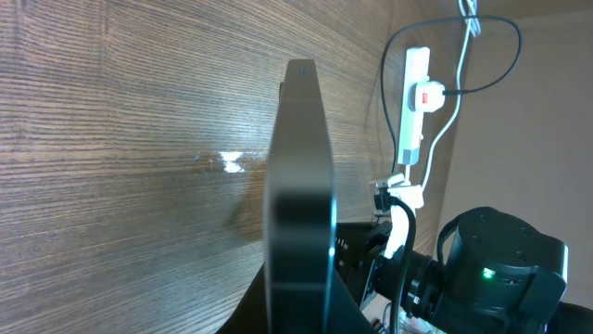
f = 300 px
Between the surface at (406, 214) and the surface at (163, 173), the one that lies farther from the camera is the surface at (406, 214).
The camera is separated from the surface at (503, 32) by 81.0 cm.
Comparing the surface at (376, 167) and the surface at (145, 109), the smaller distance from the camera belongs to the surface at (145, 109).
